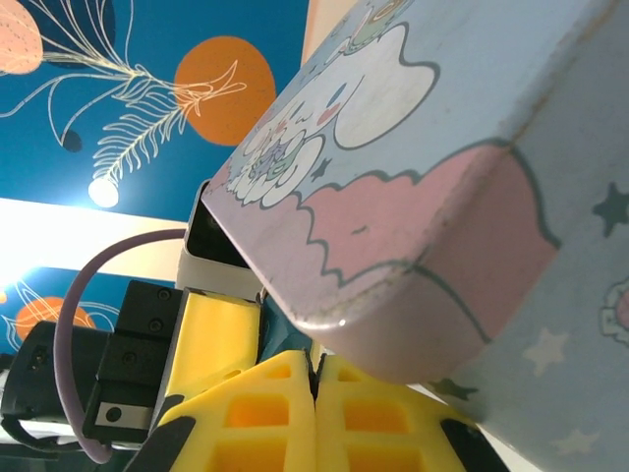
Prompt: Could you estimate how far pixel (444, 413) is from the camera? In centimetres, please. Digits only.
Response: 6.6

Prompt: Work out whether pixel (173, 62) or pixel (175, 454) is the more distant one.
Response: pixel (173, 62)

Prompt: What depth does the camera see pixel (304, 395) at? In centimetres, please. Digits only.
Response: 7.0

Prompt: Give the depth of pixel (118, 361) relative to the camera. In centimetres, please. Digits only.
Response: 16.3

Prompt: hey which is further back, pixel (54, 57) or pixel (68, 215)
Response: pixel (68, 215)

